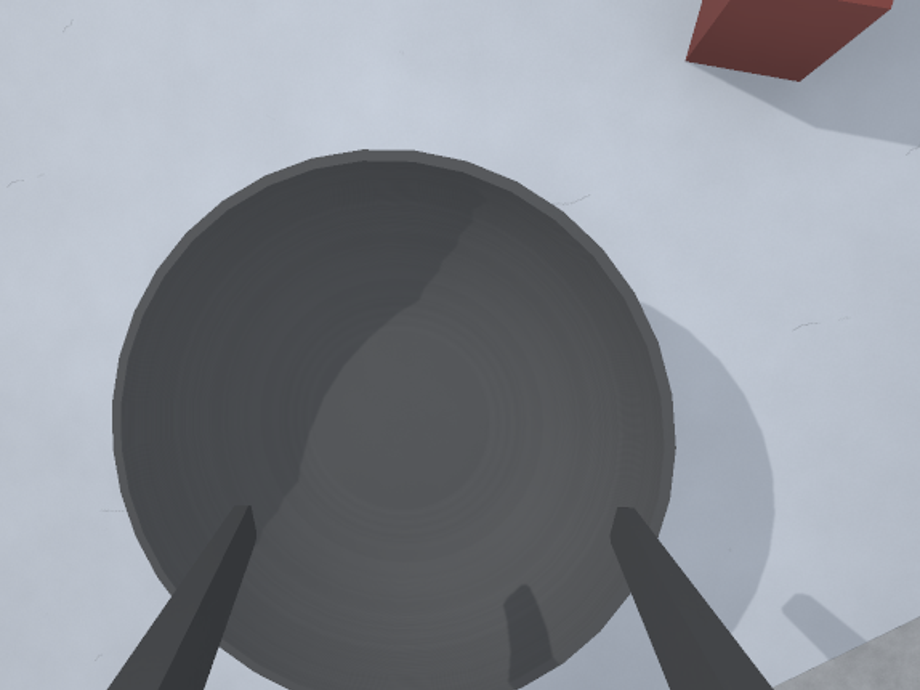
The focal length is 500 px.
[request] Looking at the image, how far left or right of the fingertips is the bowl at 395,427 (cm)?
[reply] 1.3 left
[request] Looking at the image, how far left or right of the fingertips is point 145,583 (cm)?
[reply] 12.2 left
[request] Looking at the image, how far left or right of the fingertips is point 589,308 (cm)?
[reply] 4.8 right
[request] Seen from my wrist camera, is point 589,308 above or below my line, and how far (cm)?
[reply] 3.0 up
